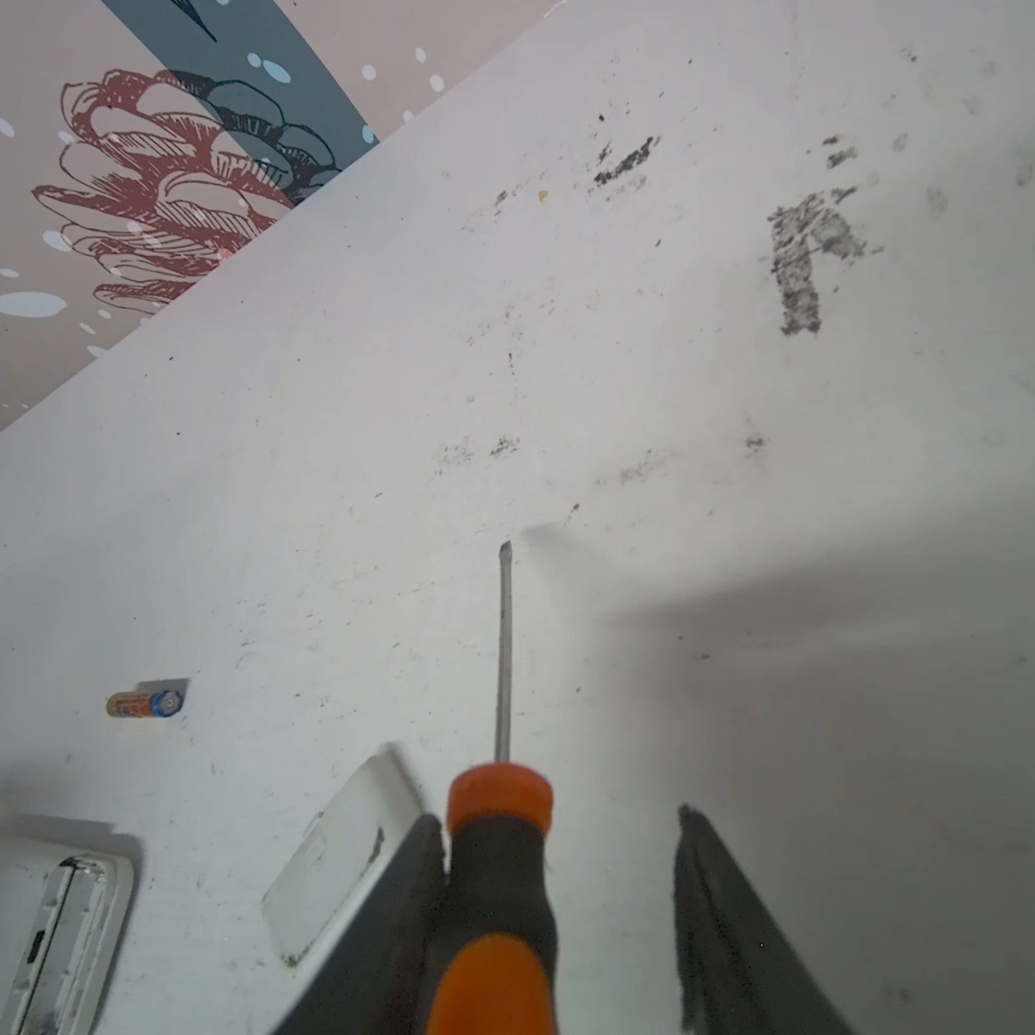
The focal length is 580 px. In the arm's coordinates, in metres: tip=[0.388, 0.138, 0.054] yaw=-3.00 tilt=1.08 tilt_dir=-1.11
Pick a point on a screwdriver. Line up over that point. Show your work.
Screwdriver: at (490, 950)
Where the gripper would land: (553, 840)
Error right in the picture ~ 0.005 m (measured parallel to the ground, though from here the point appears left of the landing spot)
Error up in the picture ~ -0.012 m
Picture right, in the arm's axes = (cos(yaw), sin(yaw)) = (cos(-3.00), sin(-3.00)) = (-0.990, -0.141)
Picture up, in the arm's axes = (-sin(yaw), cos(yaw)) = (0.141, -0.990)
Move = error right * picture right + error up * picture up = 0.005 * (-0.990, -0.141) + (-0.012) * (0.141, -0.990) = (-0.007, 0.011) m
Goal = tip + move = (0.388, 0.138) + (-0.007, 0.011) = (0.381, 0.149) m
Length of the move = sqrt((-0.007)**2 + 0.011**2) = 0.013 m
Lined up already (within 0.02 m)? 0.013 < 0.02, so yes
